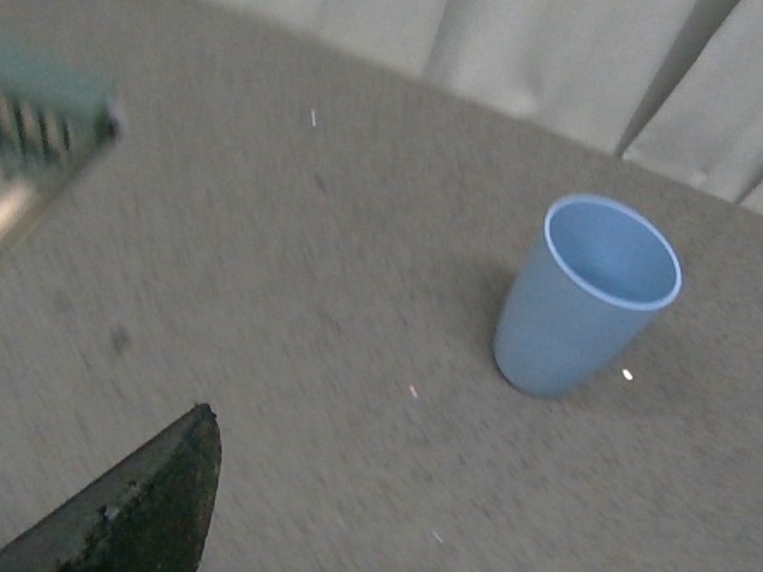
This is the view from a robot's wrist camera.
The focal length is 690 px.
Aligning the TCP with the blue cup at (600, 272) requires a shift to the right.
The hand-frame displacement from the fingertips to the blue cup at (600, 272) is 3.4 inches to the right, 4.5 inches down and 11.1 inches forward.
